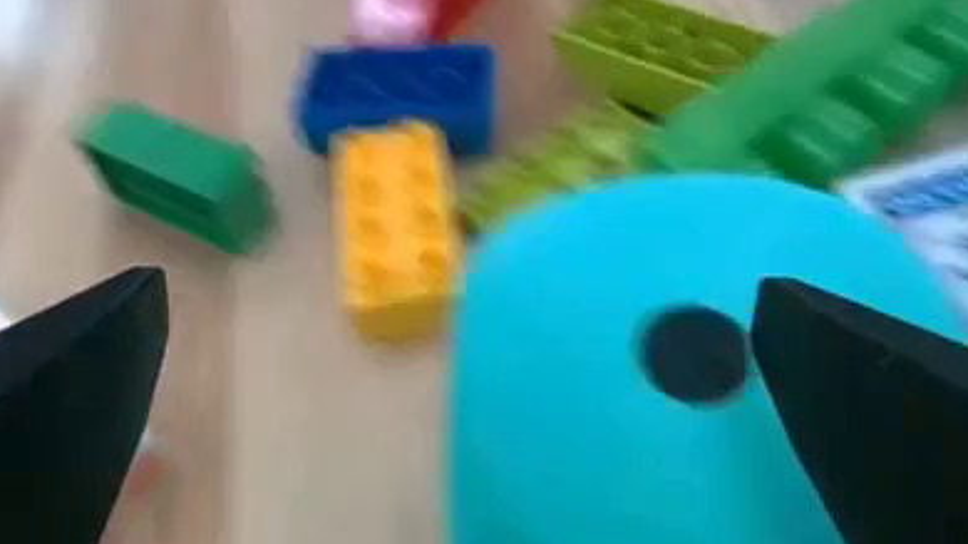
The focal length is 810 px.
- In this image, is the blue brick @ (373, 88) less than 100 millimetres from the tips of the fingers?
- Nope.
- Horizontally speaking, is the green brick @ (179, 175) right of the tool tip?
- Nope.
- the yellow brick @ (400, 249) less than 200 millimetres from the end effector fingertips
- Yep.
- Forward gap along the tool axis between gripper tips and the green brick @ (179, 175)? Use millimetres.
- 130 millimetres.
